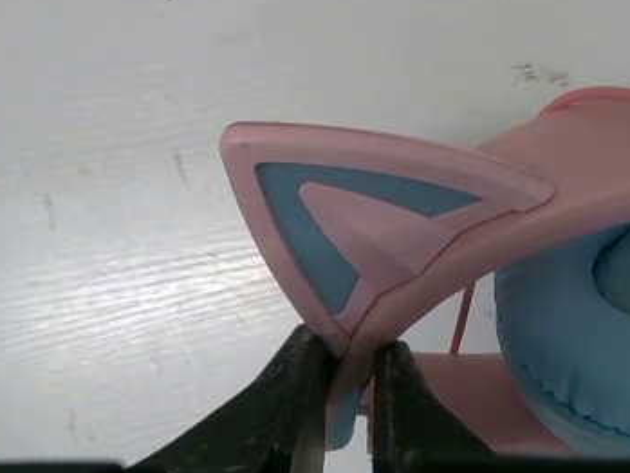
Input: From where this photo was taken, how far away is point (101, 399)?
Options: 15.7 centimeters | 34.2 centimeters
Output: 34.2 centimeters
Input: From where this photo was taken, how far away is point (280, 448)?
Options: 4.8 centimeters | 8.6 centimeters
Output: 8.6 centimeters
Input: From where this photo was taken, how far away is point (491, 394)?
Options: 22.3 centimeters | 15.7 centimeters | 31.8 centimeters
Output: 15.7 centimeters
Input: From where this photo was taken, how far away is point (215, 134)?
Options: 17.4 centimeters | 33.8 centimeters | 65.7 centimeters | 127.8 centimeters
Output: 33.8 centimeters
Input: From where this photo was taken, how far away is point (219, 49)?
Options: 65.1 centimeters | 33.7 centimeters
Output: 33.7 centimeters
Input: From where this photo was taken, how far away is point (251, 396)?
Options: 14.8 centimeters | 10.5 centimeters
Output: 10.5 centimeters
